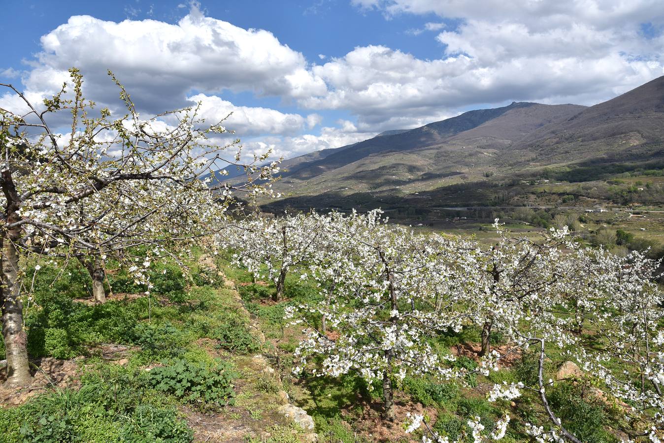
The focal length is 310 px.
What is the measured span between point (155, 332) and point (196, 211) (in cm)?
561

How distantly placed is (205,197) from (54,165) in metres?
3.23

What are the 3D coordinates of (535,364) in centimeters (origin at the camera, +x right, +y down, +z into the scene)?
(1045, 736, 1581)

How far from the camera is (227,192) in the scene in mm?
8383

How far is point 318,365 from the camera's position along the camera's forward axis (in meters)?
14.3

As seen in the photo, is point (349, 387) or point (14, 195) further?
point (349, 387)

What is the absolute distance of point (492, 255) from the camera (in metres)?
16.0

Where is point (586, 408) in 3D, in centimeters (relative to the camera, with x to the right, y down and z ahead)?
(1062, 779, 1280)

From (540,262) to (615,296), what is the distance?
47.7 ft

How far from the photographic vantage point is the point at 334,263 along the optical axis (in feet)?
48.2

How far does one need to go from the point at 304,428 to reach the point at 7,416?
6687 mm

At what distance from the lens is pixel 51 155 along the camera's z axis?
5926 millimetres

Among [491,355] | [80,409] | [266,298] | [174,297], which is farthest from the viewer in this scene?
[266,298]

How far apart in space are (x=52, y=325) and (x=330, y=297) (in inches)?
487

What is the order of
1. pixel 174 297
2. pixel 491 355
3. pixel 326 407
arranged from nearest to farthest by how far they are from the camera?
pixel 491 355 < pixel 326 407 < pixel 174 297

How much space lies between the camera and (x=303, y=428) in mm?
8914

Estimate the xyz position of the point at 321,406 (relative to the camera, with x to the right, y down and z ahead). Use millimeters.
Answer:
(-393, 7218, 11961)

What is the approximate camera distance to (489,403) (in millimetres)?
13555

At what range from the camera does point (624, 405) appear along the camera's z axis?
13.5m

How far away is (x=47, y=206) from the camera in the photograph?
6957mm

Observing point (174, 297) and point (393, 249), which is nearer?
point (393, 249)

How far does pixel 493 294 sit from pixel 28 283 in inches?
777
